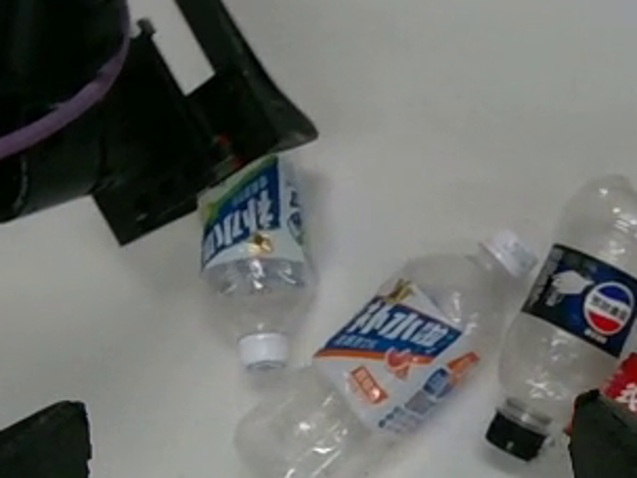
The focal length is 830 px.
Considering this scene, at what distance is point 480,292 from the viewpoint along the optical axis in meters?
0.441

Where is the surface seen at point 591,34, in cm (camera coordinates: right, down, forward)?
(17.3, -12.8, 52.6)

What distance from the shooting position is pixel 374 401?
1.415 ft

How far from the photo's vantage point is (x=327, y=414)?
0.468 m

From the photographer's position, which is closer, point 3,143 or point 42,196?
point 3,143

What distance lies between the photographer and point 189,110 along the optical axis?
45.0 cm

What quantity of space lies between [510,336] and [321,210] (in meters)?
0.175

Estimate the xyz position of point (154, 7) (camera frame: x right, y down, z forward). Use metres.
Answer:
(-0.135, -0.190, 0.709)

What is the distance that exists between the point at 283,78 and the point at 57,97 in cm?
27.8

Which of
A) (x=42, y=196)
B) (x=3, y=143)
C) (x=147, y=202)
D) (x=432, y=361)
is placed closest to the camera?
(x=3, y=143)

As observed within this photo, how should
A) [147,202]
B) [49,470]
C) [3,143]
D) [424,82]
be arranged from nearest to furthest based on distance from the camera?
[49,470] → [3,143] → [147,202] → [424,82]

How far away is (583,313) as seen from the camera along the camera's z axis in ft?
1.345

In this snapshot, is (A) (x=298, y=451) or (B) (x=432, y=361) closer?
(B) (x=432, y=361)

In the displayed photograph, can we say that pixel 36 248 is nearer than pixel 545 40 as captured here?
No

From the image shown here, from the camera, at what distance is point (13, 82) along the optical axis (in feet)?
1.156

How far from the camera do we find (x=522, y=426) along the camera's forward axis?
42.3 centimetres

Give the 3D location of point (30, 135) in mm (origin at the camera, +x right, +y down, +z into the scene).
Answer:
(-116, -41, 345)

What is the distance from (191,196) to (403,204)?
145 millimetres

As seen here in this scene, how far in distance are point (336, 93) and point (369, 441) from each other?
259 millimetres

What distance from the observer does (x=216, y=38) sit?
45.1 centimetres

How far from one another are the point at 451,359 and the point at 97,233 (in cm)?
32.6

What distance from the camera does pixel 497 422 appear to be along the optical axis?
0.433m

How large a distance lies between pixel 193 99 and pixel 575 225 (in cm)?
21.3
